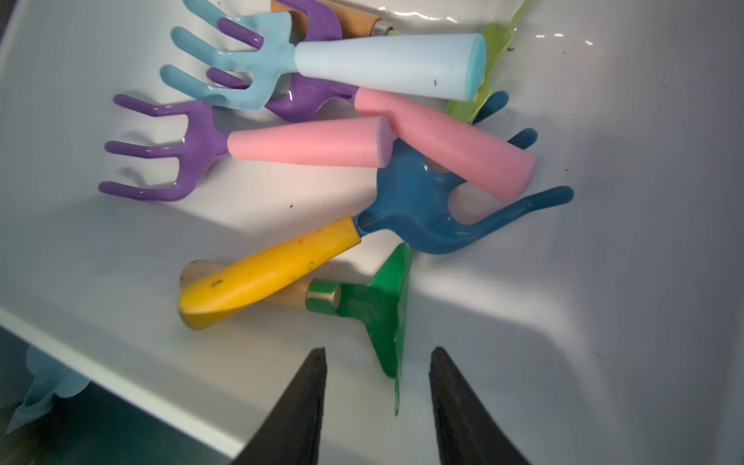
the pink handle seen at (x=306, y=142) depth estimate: 5.4 inches.
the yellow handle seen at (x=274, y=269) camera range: 5.1 inches.
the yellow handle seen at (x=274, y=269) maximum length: 3.7 inches.
